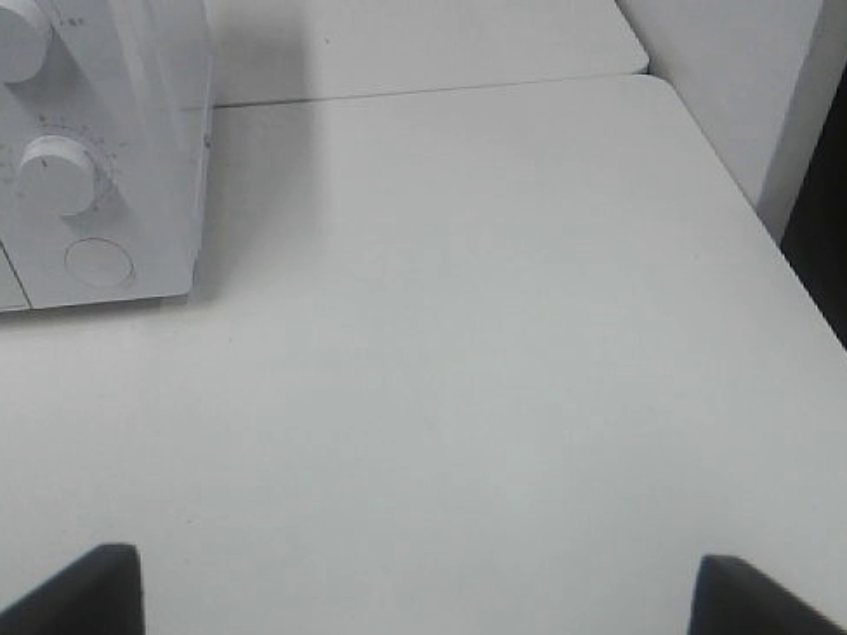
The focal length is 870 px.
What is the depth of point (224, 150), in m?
0.635
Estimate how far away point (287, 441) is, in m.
0.450
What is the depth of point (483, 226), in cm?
56.4
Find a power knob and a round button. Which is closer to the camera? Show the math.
Power knob: at (59, 177), depth: about 42.8 cm
Round button: at (4, 35), depth: about 37.7 cm
Comparison: 37.7 < 42.8
Closer: round button
